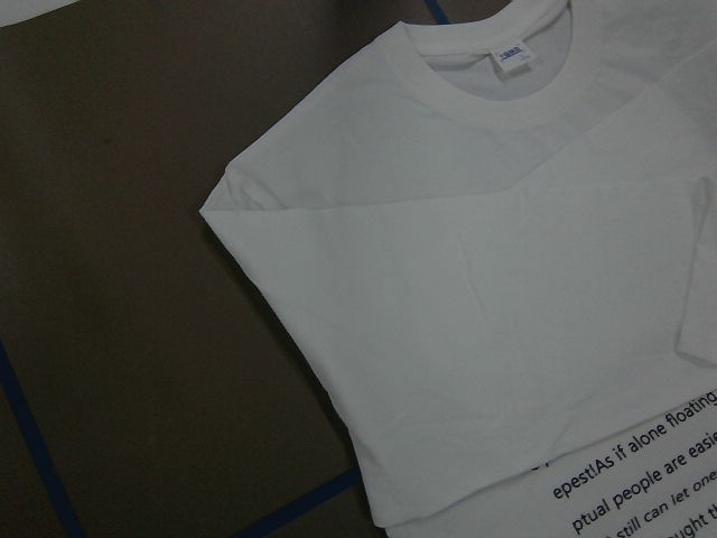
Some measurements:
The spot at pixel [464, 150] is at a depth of 39 cm.
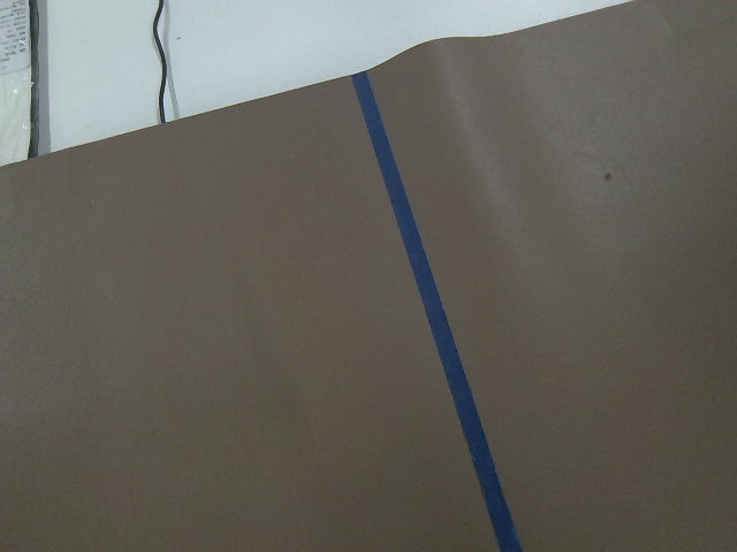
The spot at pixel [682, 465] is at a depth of 27 cm.
